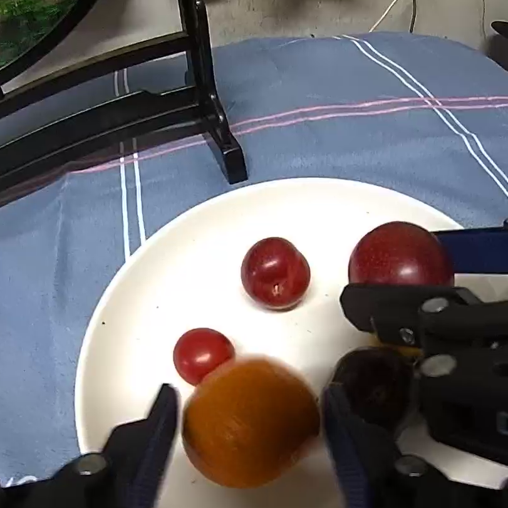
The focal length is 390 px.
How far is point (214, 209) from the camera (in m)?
0.243
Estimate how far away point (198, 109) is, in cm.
31.7
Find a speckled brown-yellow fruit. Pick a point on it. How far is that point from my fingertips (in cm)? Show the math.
Where the fingertips would meet: pixel (247, 393), depth ~ 13.1 cm
Speckled brown-yellow fruit: pixel (250, 417), depth ~ 10.3 cm
Forward = object depth - fingertip depth = 10.3 - 13.1 = -2.8 cm
Right of the fingertips ~ 0.1 cm
Down from the fingertips ~ 0.0 cm
Distance = sqrt(forward**2 + right**2 + down**2) = sqrt((-2.8)**2 + 0.1**2 + 0.0**2) = 2.8 cm
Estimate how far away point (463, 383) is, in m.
0.060
